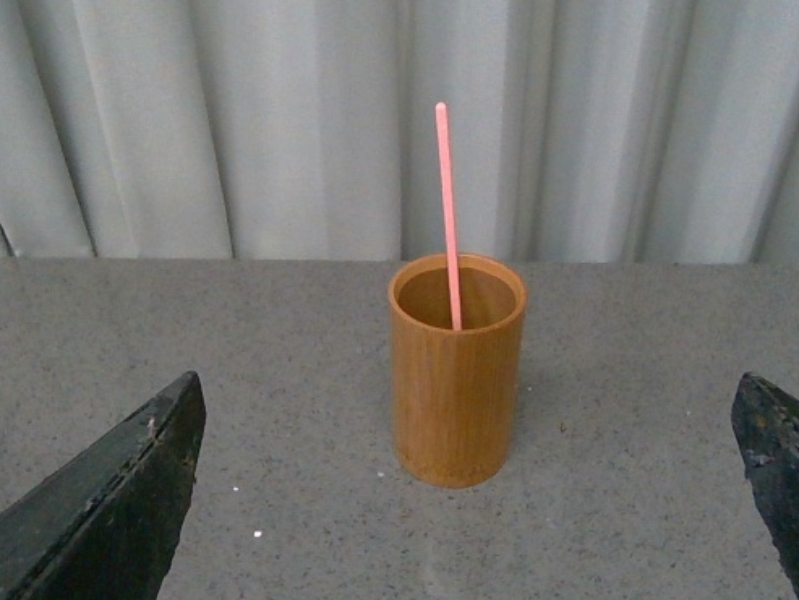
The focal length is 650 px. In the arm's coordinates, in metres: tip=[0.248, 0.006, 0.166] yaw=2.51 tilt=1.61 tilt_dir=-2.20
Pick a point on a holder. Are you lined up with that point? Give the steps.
Holder: pixel (456, 373)
Going straight down, the gripper lands: below the picture
Gap right in the picture ≈ 0.015 m
Gap up in the picture ≈ 0.208 m
Picture right, in the arm's axes = (cos(yaw), sin(yaw)) = (cos(2.51), sin(2.51)) = (-0.807, 0.590)
Picture up, in the arm's axes = (-sin(yaw), cos(yaw)) = (-0.590, -0.807)
Move = gap right × picture right + gap up × picture up = 0.015 × (-0.807, 0.590) + 0.208 × (-0.590, -0.807) = (-0.135, -0.159) m
New position = tip + move = (0.248, 0.006) + (-0.135, -0.159) = (0.113, -0.153) m
Length of the move = √((-0.135)² + (-0.159)²) = 0.209 m
Lined up (within 0.02 m)? 0.209 ≥ 0.02, so no
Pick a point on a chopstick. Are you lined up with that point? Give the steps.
Chopstick: pixel (448, 213)
Going straight down, the gripper lands: below the picture
Gap right in the picture ≈ 0.016 m
Gap up in the picture ≈ 0.294 m
Picture right, in the arm's axes = (cos(yaw), sin(yaw)) = (cos(2.51), sin(2.51)) = (-0.807, 0.590)
Picture up, in the arm's axes = (-sin(yaw), cos(yaw)) = (-0.590, -0.807)
Move = gap right × picture right + gap up × picture up = 0.016 × (-0.807, 0.590) + 0.294 × (-0.590, -0.807) = (-0.186, -0.228) m
New position = tip + move = (0.248, 0.006) + (-0.186, -0.228) = (0.062, -0.222) m
Length of the move = √((-0.186)² + (-0.228)²) = 0.294 m
Lined up (within 0.02 m)? 0.294 ≥ 0.02, so no
